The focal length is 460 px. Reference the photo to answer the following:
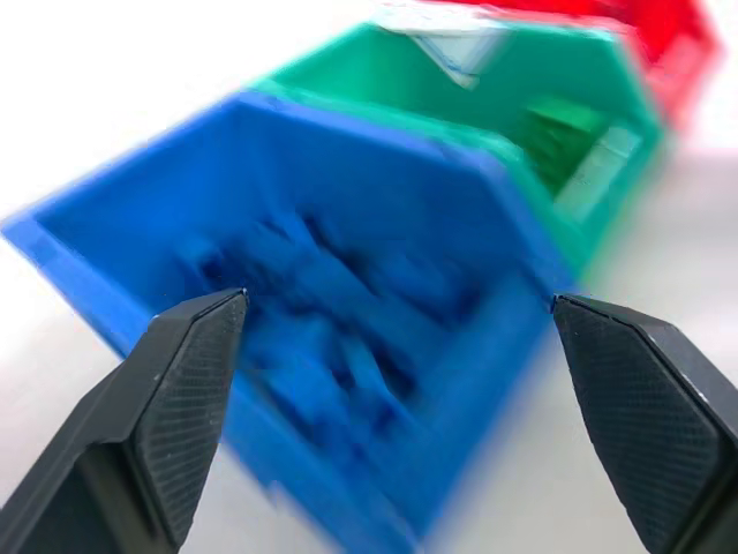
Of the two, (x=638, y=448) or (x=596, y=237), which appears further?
(x=596, y=237)

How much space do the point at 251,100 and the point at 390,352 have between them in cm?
13.7

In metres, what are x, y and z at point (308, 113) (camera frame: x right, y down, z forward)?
(-0.027, -0.075, 0.205)

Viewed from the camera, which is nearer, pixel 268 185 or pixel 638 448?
pixel 638 448

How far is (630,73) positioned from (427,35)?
0.385 feet

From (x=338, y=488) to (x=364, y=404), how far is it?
0.054 m

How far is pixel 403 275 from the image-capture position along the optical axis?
0.665ft

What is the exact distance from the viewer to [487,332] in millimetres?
148

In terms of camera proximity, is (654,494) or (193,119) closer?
(654,494)

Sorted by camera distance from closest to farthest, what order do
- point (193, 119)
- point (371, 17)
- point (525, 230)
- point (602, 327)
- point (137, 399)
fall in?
point (137, 399), point (602, 327), point (525, 230), point (193, 119), point (371, 17)

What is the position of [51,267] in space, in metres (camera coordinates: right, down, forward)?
(-0.113, -0.004, 0.160)

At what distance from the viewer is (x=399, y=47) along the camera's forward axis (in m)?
0.289

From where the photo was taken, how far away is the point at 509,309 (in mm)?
155

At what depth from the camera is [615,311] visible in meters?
0.084

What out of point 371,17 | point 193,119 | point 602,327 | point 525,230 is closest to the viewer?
point 602,327

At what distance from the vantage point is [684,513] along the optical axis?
62 mm

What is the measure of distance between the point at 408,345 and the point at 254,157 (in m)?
0.126

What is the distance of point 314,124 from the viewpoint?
0.202 metres

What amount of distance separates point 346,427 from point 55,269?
4.59 inches

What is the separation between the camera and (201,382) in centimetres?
7.5

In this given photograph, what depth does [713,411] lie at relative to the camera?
0.059 m

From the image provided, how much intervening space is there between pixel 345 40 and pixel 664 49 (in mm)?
209

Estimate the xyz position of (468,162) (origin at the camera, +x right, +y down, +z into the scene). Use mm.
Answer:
(35, -41, 160)
